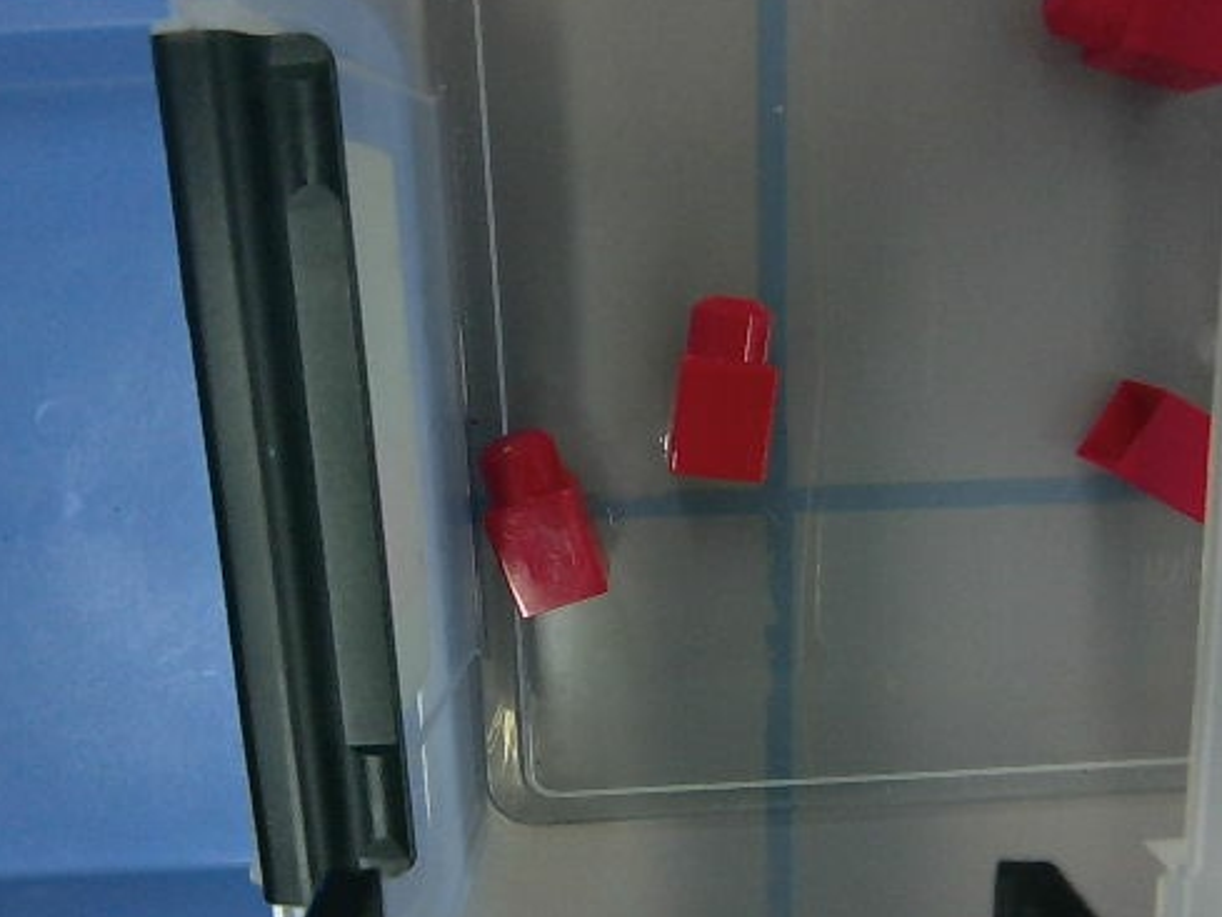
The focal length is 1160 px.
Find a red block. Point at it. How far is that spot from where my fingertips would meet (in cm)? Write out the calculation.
Where the fingertips would meet: at (683, 905), depth ≈ 16.0 cm
Red block: at (723, 416), depth ≈ 36.0 cm
Forward = object depth - fingertip depth = 36.0 - 16.0 = 20.0 cm
Right of the fingertips ≈ 2.8 cm
Down from the fingertips ≈ -8.0 cm
Total distance = √(forward² + right² + down²) = √(20.0² + 2.8² + (-8.0)²) = 21.7 cm
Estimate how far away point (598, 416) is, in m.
0.40
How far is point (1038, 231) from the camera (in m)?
0.39
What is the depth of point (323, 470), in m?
0.23
